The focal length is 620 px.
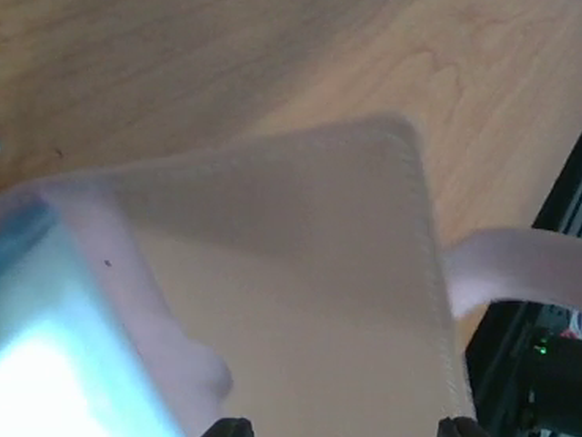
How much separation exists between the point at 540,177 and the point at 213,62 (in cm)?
32.1

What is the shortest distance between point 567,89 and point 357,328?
407 mm

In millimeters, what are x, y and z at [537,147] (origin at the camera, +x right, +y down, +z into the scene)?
(167, -48, 408)

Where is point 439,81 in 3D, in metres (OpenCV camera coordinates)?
(0.068, -0.063, 0.279)

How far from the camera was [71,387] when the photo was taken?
0.132 meters

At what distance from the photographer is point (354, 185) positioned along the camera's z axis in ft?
0.370

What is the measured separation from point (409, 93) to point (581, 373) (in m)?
0.222

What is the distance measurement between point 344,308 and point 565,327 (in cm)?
37.6

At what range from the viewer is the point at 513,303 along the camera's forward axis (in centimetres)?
37.3

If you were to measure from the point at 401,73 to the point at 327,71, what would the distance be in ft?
0.174

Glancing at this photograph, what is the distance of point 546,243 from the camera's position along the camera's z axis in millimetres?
148

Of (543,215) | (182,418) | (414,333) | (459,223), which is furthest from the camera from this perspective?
(543,215)

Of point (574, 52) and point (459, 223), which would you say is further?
point (574, 52)

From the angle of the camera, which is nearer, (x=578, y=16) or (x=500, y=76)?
(x=500, y=76)

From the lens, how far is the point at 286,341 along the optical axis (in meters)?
0.135

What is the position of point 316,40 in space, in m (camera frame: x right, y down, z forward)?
(0.009, -0.058, 0.202)

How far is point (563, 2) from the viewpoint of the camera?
0.436m

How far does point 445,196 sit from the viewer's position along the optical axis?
11.55 inches

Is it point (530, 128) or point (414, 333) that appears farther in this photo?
point (530, 128)

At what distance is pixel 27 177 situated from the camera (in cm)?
12.9

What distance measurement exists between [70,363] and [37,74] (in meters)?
0.060

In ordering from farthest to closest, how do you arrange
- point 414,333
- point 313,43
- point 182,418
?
1. point 313,43
2. point 182,418
3. point 414,333

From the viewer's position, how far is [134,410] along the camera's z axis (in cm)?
14.7
